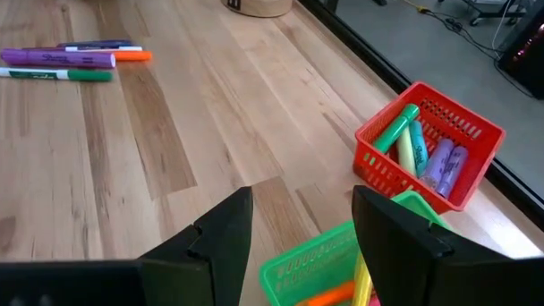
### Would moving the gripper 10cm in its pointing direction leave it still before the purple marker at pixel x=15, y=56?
Yes

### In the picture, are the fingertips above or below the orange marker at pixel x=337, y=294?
Above

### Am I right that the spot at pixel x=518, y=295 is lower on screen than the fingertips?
Yes

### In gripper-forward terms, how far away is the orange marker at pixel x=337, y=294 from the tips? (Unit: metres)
0.070m

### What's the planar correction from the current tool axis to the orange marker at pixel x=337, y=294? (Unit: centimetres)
Right 3.5cm, then down 12.5cm

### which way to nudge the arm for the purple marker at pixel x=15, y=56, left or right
Left

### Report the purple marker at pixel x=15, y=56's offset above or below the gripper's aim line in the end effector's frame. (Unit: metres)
Up 0.036m

